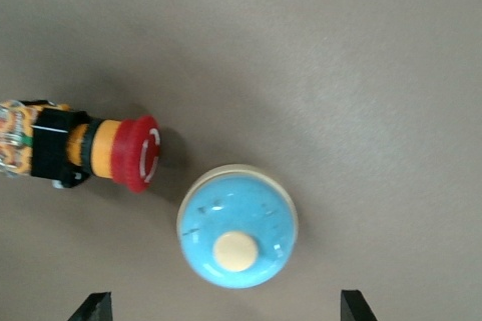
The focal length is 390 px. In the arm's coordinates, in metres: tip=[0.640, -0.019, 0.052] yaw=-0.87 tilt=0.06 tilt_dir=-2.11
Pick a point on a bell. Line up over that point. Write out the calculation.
Bell: pixel (237, 239)
Going straight down, the gripper lands at: (228, 271)
Gap right in the picture: about 0.006 m
Gap up in the picture: about 0.018 m
Picture right, in the arm's axes = (cos(yaw), sin(yaw)) = (cos(-0.87), sin(-0.87)) = (0.645, -0.764)
Picture up, in the arm's axes = (-sin(yaw), cos(yaw)) = (0.764, 0.645)
Move = gap right * picture right + gap up * picture up = 0.006 * (0.645, -0.764) + 0.018 * (0.764, 0.645) = (0.018, 0.007) m
New position = tip + move = (0.640, -0.019) + (0.018, 0.007) = (0.658, -0.012) m
Length of the move = sqrt(0.018^2 + 0.007^2) = 0.019 m
Already lined up (within 0.02 m)? 0.019 < 0.02, so yes
